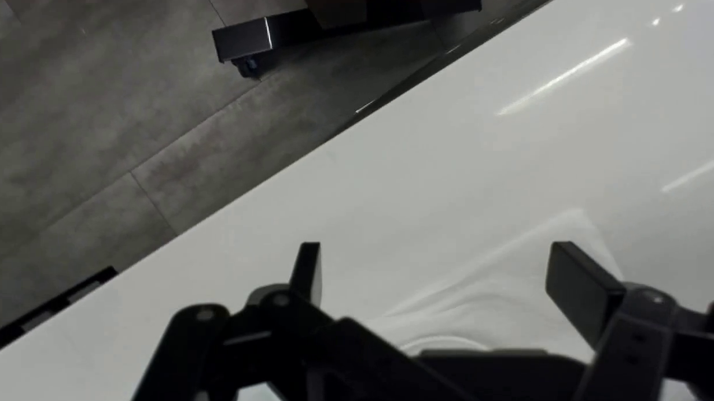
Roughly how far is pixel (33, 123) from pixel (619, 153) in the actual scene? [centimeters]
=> 150.7
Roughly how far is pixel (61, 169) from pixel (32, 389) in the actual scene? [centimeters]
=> 114.1
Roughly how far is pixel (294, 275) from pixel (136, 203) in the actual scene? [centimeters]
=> 134.1
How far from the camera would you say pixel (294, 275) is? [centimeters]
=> 13.1
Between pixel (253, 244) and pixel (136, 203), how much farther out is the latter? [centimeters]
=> 96.9
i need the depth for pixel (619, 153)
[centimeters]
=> 30.8
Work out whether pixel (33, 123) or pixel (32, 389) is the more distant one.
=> pixel (33, 123)
